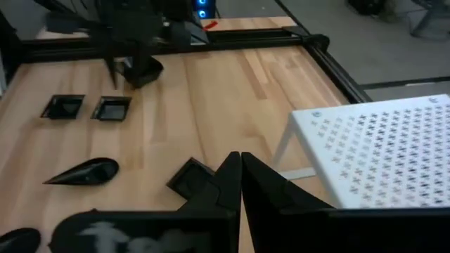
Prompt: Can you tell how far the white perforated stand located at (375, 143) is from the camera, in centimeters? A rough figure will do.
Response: 24

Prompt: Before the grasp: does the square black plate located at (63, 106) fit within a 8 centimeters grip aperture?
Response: Yes.

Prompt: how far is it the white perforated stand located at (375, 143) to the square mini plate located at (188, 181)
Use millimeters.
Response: 255

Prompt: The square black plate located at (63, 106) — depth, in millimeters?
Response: 436

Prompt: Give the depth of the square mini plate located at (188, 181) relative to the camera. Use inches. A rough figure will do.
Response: 14

